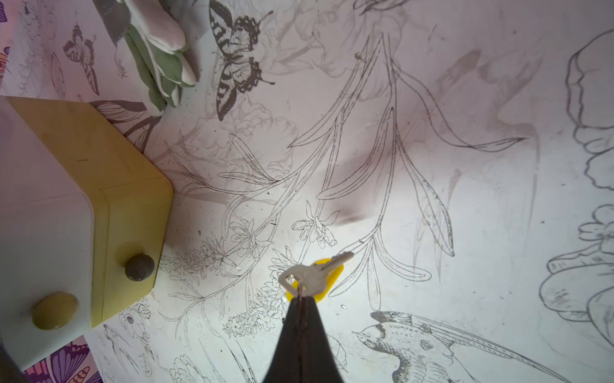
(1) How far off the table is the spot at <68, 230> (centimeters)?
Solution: About 9 cm
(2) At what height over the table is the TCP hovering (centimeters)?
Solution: About 8 cm
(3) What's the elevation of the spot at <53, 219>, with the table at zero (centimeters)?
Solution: About 10 cm
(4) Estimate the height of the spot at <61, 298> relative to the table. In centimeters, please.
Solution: About 10 cm
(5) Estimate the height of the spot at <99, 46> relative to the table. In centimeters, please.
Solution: About 0 cm
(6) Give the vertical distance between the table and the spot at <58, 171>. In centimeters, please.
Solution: About 8 cm
